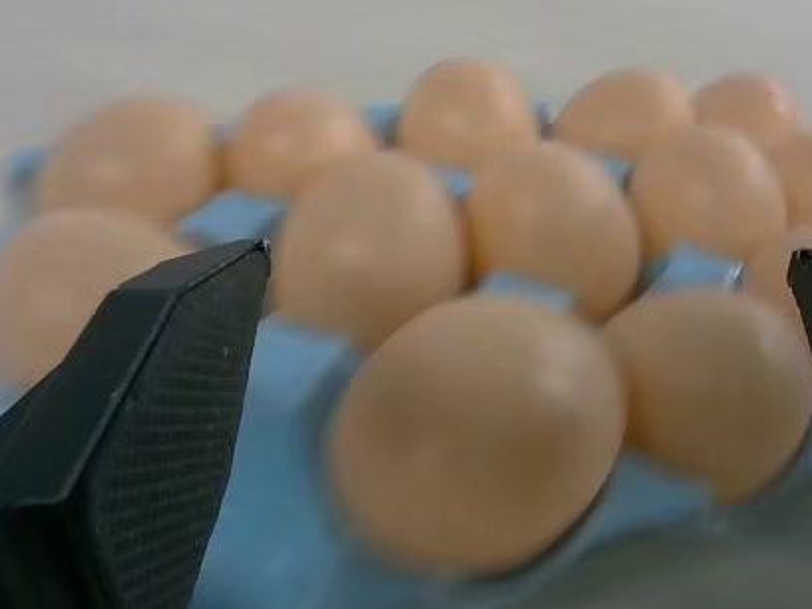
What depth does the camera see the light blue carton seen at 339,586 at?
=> approximately 0.114 m
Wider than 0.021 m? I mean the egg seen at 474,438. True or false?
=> true
